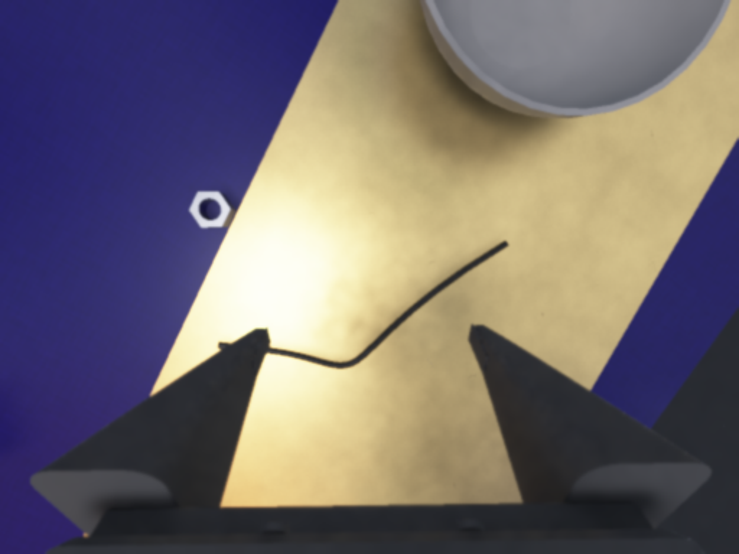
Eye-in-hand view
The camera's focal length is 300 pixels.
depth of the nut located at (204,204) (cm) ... 17
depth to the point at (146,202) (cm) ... 18
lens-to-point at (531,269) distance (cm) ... 20
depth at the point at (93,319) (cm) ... 18
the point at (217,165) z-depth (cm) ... 18
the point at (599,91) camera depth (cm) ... 16
